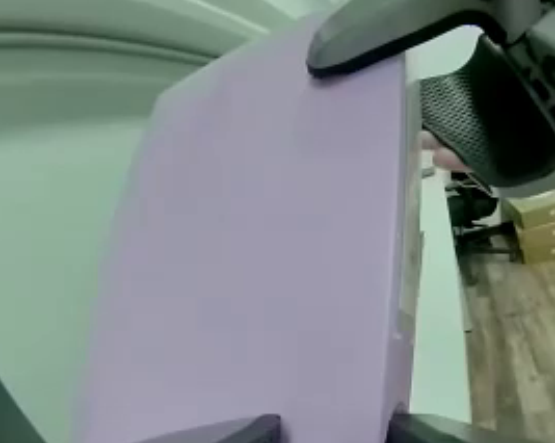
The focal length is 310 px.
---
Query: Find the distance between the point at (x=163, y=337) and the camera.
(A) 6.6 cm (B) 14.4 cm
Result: (B) 14.4 cm
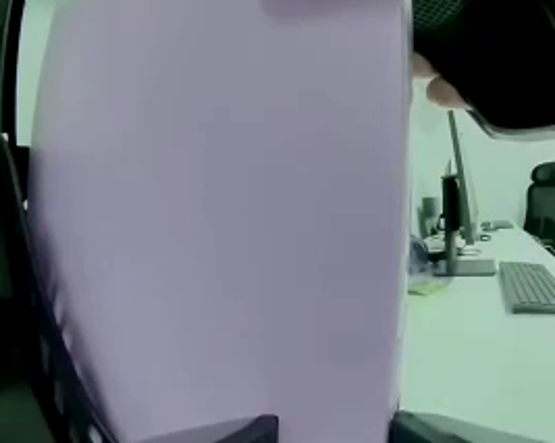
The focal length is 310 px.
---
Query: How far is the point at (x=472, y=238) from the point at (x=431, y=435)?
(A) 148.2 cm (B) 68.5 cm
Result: (B) 68.5 cm
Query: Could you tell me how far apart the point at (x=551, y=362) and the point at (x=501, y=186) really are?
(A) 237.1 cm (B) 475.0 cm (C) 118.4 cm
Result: (A) 237.1 cm
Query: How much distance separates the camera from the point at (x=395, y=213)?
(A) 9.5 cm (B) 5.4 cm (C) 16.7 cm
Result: (A) 9.5 cm
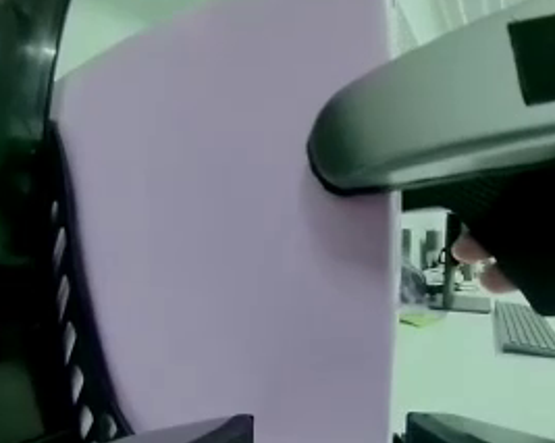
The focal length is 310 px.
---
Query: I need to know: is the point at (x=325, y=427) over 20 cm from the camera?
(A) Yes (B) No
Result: (B) No
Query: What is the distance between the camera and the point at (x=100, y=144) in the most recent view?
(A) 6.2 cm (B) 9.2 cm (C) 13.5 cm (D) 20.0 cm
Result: (C) 13.5 cm
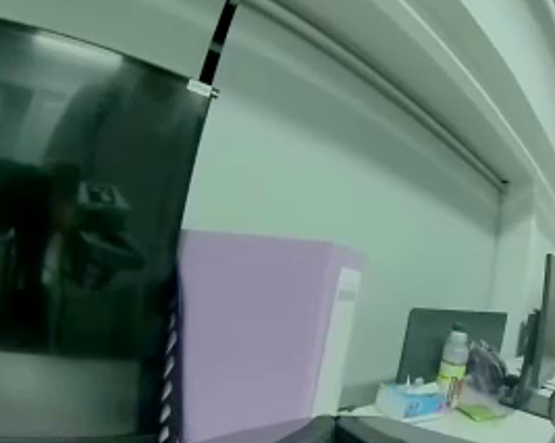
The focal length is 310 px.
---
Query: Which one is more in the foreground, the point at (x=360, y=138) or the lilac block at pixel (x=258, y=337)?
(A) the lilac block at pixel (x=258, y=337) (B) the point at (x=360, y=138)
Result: (A) the lilac block at pixel (x=258, y=337)
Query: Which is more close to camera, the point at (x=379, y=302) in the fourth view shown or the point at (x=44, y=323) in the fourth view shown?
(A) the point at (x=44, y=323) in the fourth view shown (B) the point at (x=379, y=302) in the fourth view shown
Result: (A) the point at (x=44, y=323) in the fourth view shown
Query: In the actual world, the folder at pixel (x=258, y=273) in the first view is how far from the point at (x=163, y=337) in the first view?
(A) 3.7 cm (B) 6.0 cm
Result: (B) 6.0 cm
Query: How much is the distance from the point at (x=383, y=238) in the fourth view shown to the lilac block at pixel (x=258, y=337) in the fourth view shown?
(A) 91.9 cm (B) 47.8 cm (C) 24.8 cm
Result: (A) 91.9 cm
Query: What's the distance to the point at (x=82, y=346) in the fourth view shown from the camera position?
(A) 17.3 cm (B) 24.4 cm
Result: (B) 24.4 cm
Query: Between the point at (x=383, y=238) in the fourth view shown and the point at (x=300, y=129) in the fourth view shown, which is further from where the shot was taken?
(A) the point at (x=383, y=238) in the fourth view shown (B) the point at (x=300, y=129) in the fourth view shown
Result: (A) the point at (x=383, y=238) in the fourth view shown
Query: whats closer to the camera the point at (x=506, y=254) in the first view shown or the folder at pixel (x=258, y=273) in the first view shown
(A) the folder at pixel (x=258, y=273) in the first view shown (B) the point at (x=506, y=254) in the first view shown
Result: (A) the folder at pixel (x=258, y=273) in the first view shown
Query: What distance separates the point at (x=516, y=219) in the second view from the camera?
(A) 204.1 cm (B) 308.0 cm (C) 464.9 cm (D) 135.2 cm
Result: (A) 204.1 cm
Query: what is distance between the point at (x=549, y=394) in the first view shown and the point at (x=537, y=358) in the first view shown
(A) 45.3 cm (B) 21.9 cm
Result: (B) 21.9 cm
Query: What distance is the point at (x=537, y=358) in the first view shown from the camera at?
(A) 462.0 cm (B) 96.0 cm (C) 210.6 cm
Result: (B) 96.0 cm
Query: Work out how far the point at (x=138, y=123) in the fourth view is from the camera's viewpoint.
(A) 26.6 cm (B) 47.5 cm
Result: (A) 26.6 cm
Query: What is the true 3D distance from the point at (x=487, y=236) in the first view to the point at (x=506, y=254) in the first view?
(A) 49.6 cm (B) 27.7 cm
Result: (B) 27.7 cm
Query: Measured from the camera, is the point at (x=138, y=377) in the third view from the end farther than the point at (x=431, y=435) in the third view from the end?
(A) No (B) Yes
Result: (B) Yes
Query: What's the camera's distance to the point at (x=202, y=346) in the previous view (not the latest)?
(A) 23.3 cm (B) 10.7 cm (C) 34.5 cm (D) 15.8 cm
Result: (B) 10.7 cm
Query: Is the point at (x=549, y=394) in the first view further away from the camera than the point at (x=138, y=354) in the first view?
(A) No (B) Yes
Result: (B) Yes
